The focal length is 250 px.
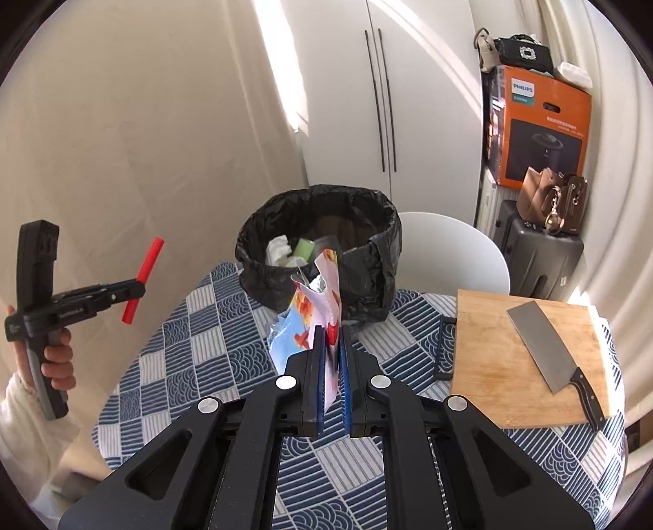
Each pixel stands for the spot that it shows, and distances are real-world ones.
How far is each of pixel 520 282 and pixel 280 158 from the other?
1.260 m

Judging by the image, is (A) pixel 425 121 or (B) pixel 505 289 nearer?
(B) pixel 505 289

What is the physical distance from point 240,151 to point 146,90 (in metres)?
0.492

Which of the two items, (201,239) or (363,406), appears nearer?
(363,406)

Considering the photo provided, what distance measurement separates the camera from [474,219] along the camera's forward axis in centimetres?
123.4

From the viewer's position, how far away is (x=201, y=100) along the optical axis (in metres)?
0.658

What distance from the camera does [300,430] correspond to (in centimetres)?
6.2

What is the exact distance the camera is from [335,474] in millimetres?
245

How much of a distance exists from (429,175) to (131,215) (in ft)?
4.320

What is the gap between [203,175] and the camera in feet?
2.507

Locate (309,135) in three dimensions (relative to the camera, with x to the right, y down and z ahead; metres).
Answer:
(-0.088, -0.763, 1.266)

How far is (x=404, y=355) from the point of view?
14.39 inches

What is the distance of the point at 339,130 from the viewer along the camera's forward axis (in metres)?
1.192

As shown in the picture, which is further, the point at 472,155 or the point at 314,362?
the point at 472,155

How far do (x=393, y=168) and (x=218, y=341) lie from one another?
1.194 meters

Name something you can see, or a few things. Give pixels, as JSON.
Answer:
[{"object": "snack wrapper", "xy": [310, 314]}]

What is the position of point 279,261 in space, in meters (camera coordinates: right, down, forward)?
(-0.076, -0.016, 0.409)

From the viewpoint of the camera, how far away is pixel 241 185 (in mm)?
960
